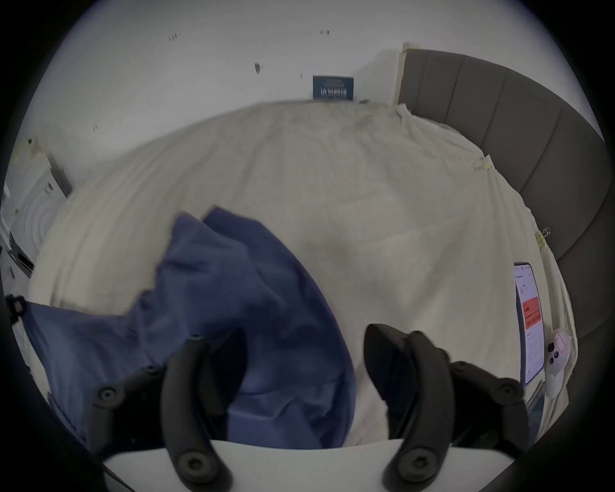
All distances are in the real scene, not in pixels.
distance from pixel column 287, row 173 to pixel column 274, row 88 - 0.65 m.
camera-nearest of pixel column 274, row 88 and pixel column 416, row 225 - Pixel column 416, row 225.
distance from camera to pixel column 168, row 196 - 0.23 m.
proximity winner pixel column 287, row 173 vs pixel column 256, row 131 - Pixel column 287, row 173.
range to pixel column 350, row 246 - 0.16 m.
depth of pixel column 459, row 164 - 0.25 m.
